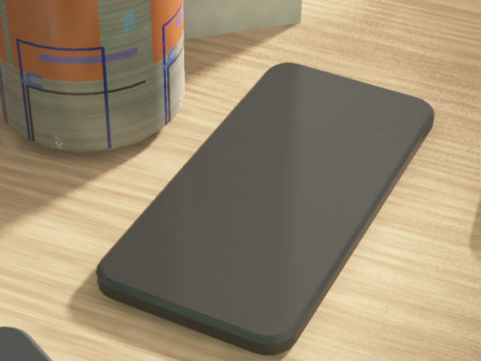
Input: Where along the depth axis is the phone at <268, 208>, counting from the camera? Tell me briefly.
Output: It's roughly 41.9 centimetres from the lens.
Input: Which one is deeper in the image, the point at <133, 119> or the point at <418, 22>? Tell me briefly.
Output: The point at <418, 22> is more distant.
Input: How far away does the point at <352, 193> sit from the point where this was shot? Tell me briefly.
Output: The point at <352, 193> sits about 42.6 centimetres away.
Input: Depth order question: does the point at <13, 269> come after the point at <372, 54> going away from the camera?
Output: No
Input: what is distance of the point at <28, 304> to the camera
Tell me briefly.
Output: The point at <28, 304> sits about 39.2 centimetres away.
